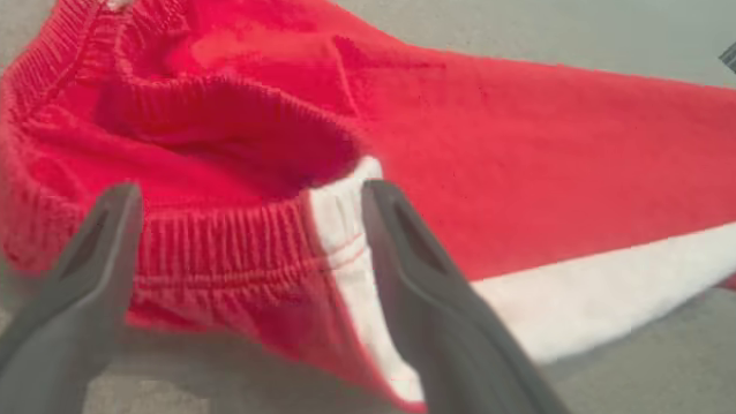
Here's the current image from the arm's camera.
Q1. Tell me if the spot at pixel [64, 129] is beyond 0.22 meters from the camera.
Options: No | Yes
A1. No

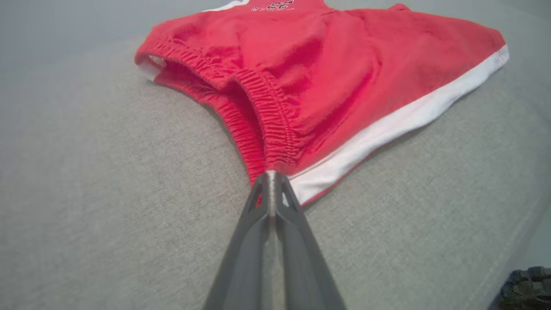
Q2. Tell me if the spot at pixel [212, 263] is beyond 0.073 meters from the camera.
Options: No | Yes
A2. Yes

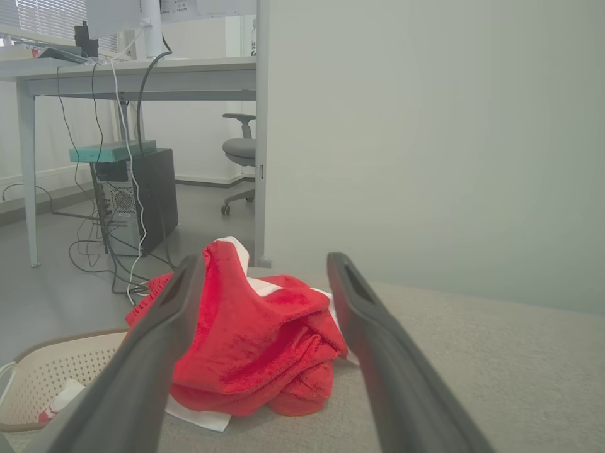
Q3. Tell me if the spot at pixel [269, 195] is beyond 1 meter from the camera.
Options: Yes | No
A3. No

